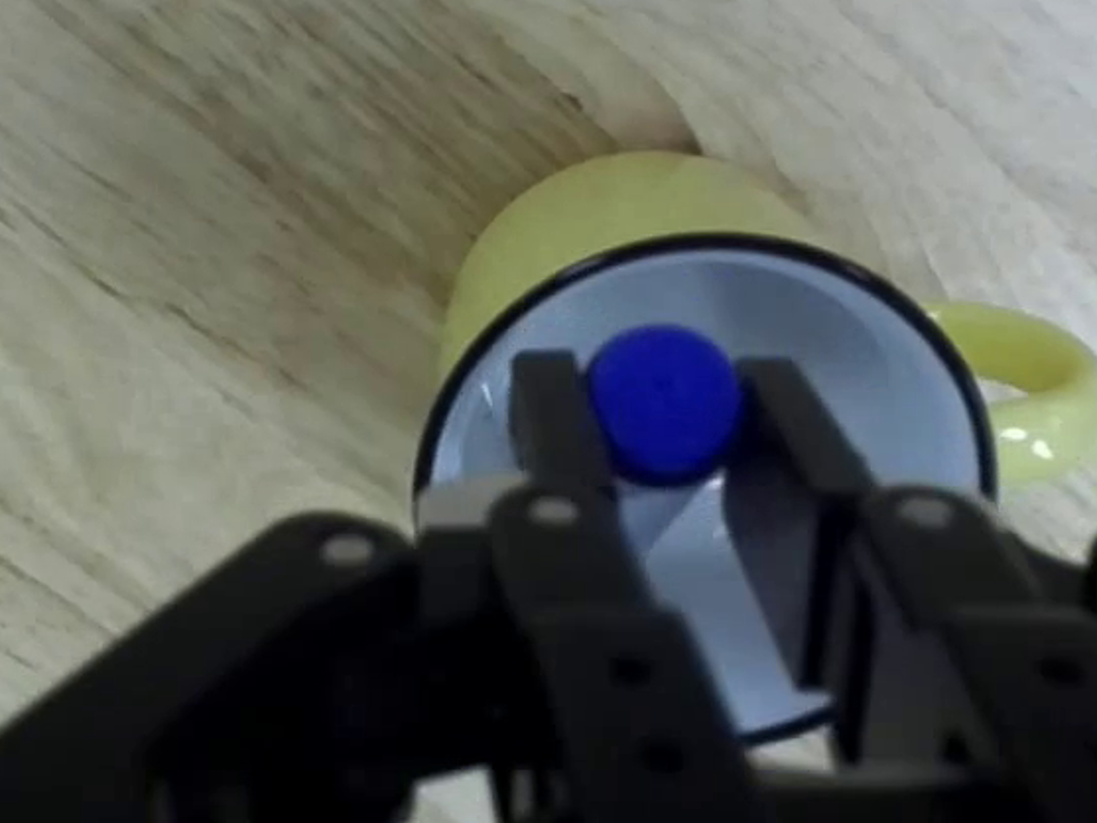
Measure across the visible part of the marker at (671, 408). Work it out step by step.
True span ≈ 1.8 cm
Edge pixels: (640, 328), (698, 478)
Span in the image = √((698 - 640)² + (478 - 328)²) = 161 px
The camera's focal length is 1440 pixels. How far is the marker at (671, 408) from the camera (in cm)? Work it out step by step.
Depth = focal length × true span / span in the image = 1440 × 1.8 / 161 = 16.1 cm
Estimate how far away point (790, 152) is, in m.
0.307
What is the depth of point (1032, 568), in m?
0.127
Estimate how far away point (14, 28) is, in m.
0.303
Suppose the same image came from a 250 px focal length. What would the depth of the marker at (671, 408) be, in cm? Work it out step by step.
Depth = focal length × true span / span in the image = 250 × 1.8 / 161 = 2.8 cm
